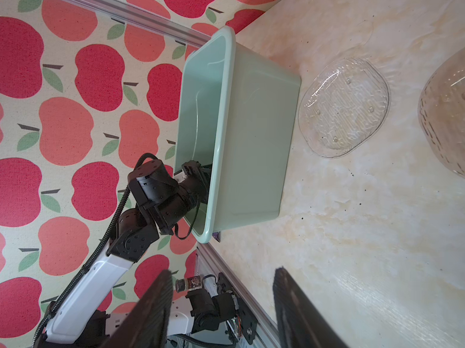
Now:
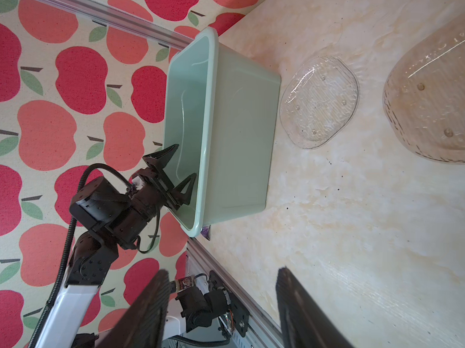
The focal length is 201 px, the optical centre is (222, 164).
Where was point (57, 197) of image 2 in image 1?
[74, 191]
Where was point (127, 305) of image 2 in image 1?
[137, 299]
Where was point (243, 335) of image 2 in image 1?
[250, 342]
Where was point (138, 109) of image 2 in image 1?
[153, 107]
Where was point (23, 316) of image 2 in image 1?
[40, 302]
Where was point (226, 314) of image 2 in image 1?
[234, 319]
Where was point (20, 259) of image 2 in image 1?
[39, 249]
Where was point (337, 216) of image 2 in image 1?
[358, 232]
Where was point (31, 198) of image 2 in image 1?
[50, 192]
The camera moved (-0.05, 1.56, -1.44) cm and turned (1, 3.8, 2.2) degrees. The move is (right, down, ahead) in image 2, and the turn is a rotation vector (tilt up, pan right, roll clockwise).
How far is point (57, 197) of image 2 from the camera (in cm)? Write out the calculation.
In image 1: (74, 191)
Lens distortion: small
Corrected for the turn = (74, 191) rotated by (-1, -3.8, -2.2) degrees = (53, 202)
Shift in y = 202 - 197 = 5 px, too small to triangulate
Depth by eye ≈ 61.2 cm
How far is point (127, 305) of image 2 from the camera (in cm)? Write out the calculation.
In image 1: (137, 299)
Lens distortion: small, but non-square pixels can throw off triangulation
Depth by eye ≈ 77.0 cm
